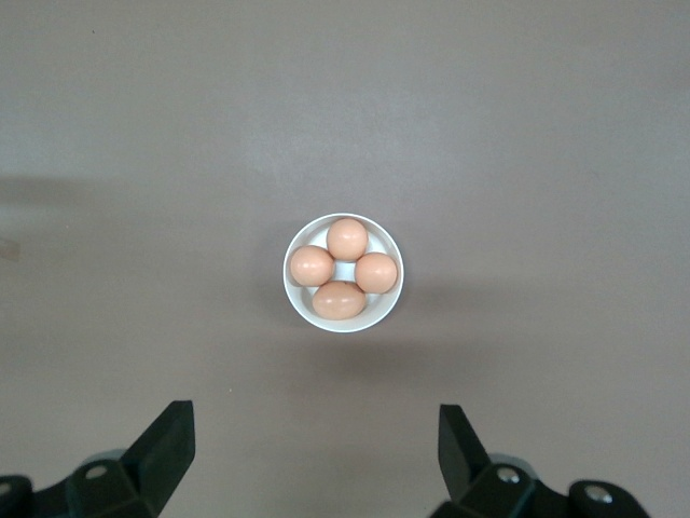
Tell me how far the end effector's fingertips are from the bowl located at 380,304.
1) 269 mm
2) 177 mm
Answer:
1
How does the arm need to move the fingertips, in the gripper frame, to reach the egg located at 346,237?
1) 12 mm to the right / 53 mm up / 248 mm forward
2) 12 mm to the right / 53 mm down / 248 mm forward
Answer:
1
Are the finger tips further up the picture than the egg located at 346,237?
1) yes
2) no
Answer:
2
